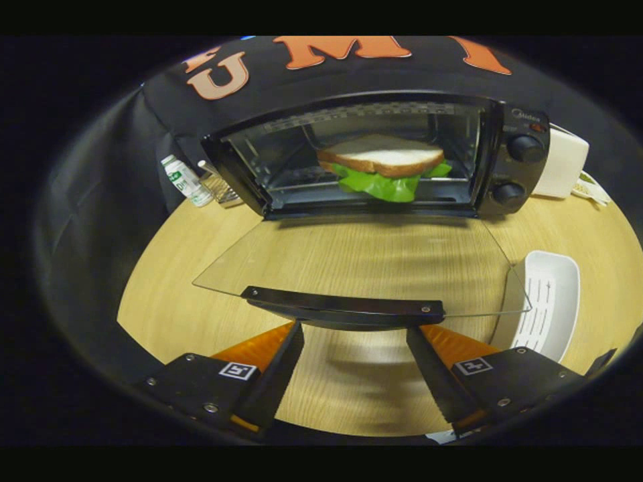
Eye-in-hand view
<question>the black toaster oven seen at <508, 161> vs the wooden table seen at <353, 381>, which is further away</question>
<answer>wooden table</answer>
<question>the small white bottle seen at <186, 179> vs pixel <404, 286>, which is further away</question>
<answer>small white bottle seen at <186, 179></answer>
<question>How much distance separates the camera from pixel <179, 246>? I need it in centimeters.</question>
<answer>47</answer>
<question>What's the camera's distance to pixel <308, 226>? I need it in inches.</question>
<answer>13</answer>
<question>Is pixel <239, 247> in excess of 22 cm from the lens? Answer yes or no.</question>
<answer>yes</answer>
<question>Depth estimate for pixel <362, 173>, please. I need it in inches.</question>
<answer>8</answer>
